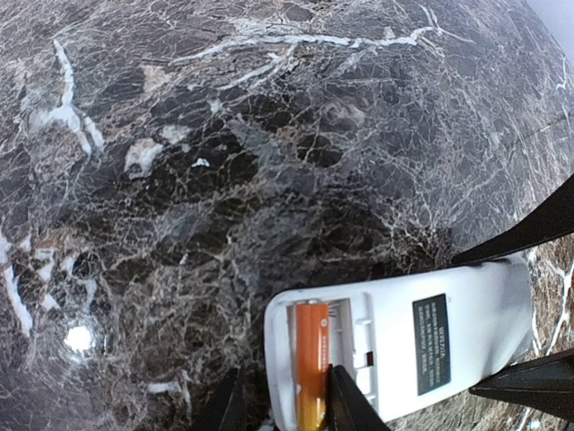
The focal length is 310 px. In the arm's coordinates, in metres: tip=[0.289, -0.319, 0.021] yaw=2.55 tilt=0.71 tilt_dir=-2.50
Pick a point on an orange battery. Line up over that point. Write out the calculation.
Orange battery: pixel (311, 314)
Where the gripper would land: (286, 379)
Gap right in the image ≈ 0.005 m
Gap up in the image ≈ 0.024 m
Image right, in the arm's axes = (cos(yaw), sin(yaw)) = (cos(2.55), sin(2.55)) = (-0.830, 0.558)
Image up, in the arm's axes = (-sin(yaw), cos(yaw)) = (-0.558, -0.830)
Move = gap right × image right + gap up × image up = 0.005 × (-0.830, 0.558) + 0.024 × (-0.558, -0.830) = (-0.018, -0.017) m
Target = tip + move = (0.289, -0.319) + (-0.018, -0.017) = (0.271, -0.336) m
Length of the move = √((-0.018)² + (-0.017)²) = 0.025 m
Lined up already (within 0.02 m)? 0.025 ≥ 0.02, so no
